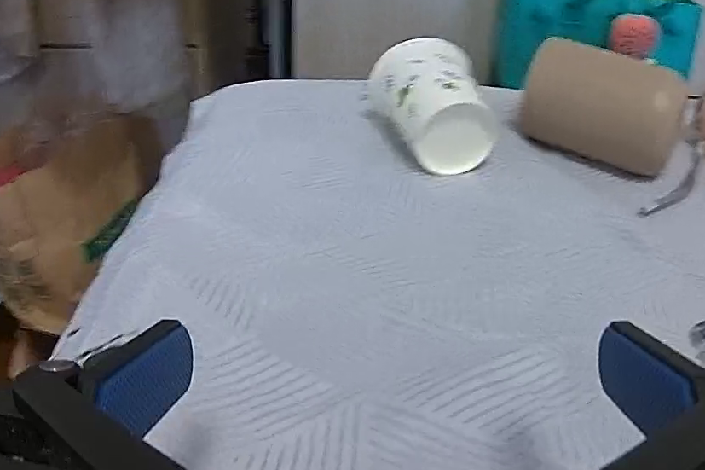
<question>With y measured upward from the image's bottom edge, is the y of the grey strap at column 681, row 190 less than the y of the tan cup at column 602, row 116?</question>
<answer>yes</answer>
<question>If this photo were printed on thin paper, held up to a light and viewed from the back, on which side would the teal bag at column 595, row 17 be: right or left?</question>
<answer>left</answer>
